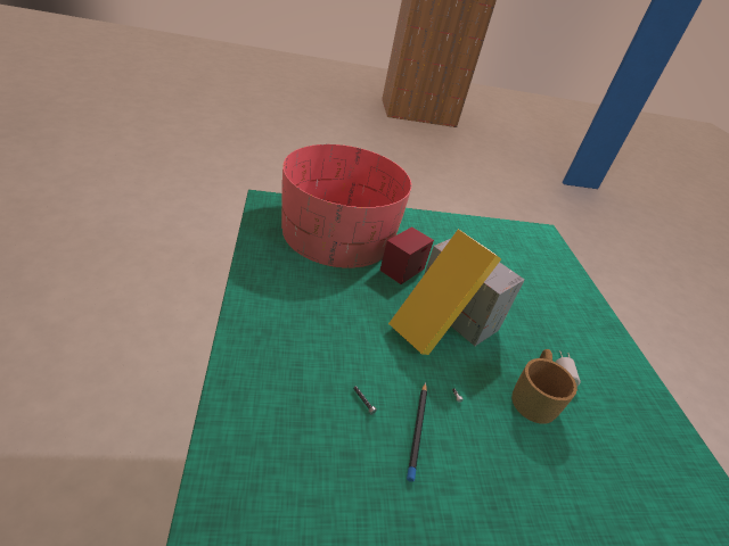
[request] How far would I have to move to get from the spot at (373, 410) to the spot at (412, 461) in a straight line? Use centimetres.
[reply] 8
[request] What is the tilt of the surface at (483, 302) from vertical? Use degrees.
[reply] 0
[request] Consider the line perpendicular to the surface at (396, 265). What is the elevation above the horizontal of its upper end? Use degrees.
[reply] 0
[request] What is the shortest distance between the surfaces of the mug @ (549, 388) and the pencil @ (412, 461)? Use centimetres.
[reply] 13
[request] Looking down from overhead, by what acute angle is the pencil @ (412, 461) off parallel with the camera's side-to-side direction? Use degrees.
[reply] 77
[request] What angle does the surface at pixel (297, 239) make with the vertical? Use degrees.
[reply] 5
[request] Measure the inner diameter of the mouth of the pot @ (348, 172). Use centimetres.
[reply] 23
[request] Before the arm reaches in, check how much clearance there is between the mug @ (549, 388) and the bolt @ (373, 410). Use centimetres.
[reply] 20
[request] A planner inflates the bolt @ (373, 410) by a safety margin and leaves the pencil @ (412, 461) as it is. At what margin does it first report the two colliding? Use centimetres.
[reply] 5
